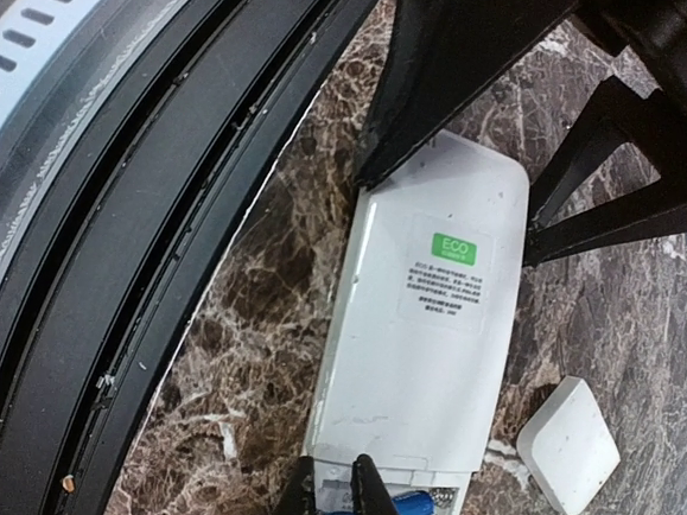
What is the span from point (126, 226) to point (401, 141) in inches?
3.18

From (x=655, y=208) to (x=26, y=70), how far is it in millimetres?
200

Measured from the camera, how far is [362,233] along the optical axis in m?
0.114

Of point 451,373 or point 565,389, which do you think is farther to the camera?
point 565,389

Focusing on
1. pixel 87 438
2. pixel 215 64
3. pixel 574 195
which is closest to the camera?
pixel 87 438

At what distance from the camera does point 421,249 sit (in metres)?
0.111

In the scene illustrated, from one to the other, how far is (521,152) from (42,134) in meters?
0.173

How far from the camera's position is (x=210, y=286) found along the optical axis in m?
0.112

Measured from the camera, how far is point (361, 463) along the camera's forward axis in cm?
8.4

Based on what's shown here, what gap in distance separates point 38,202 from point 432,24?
0.383 feet

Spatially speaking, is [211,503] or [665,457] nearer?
[211,503]

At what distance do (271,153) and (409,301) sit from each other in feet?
0.201

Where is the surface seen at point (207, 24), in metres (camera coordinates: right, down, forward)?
(-0.047, -0.082, 0.121)

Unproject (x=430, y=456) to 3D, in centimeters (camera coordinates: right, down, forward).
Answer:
(2.5, 5.7, 10.5)

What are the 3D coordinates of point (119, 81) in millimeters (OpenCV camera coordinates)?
(-73, -58, 110)

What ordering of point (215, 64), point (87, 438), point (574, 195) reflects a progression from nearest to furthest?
point (87, 438) < point (215, 64) < point (574, 195)

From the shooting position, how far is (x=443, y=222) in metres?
0.114

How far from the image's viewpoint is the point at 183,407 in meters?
0.105

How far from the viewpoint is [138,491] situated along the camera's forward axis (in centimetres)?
9.7

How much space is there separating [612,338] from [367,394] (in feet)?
0.410

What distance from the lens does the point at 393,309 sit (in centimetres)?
10.7

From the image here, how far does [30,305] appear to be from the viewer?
96 millimetres

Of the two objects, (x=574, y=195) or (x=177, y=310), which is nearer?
(x=177, y=310)
